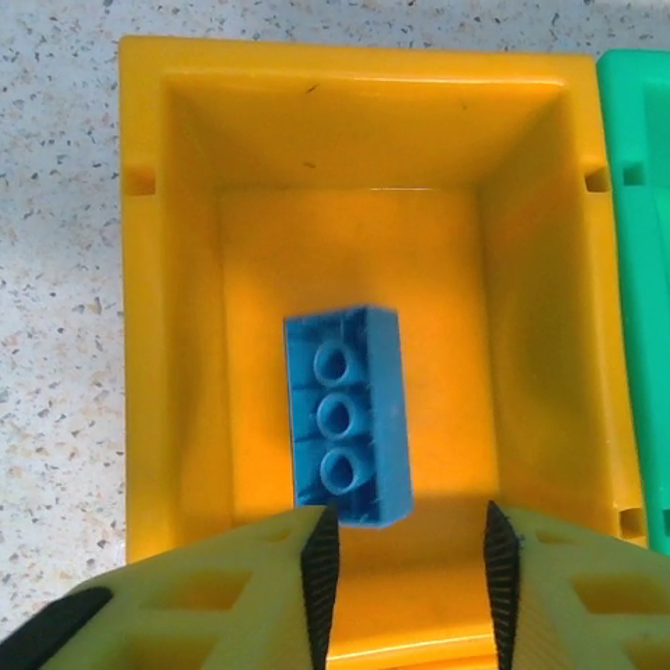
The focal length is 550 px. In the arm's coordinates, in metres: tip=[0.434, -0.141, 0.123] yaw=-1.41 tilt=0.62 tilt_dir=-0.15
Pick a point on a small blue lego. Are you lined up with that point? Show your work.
Small blue lego: pixel (356, 438)
Going straight down, the gripper lands at: (352, 460)
Gap right in the image ~ -0.005 m
Gap up in the image ~ 0.012 m
Image right, in the arm's axes = (cos(yaw), sin(yaw)) = (cos(-1.41), sin(-1.41)) = (0.160, -0.987)
Image up, in the arm's axes = (-sin(yaw), cos(yaw)) = (0.987, 0.160)
Move = gap right * image right + gap up * image up = -0.005 * (0.160, -0.987) + 0.012 * (0.987, 0.160) = (0.011, 0.007) m
Target = tip + move = (0.434, -0.141) + (0.011, 0.007) = (0.445, -0.134) m
Length of the move = sqrt(0.011**2 + 0.007**2) = 0.013 m
Lined up (within 0.02 m)? 0.013 < 0.02, so yes
